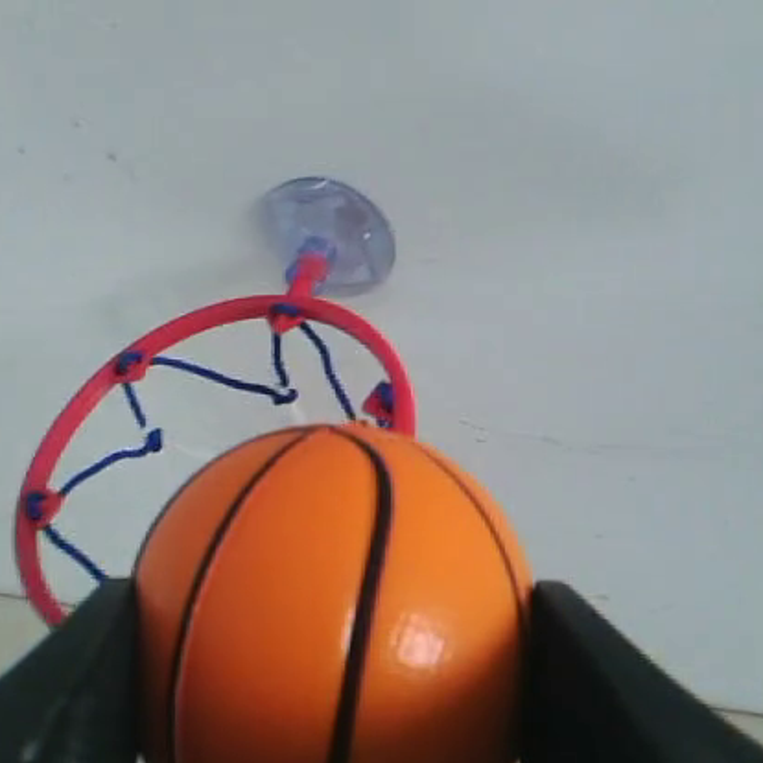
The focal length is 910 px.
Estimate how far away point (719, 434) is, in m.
0.257
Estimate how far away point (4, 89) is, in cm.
25.3
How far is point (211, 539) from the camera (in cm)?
10.7
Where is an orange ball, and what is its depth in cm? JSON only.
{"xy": [334, 579], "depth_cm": 10.2}
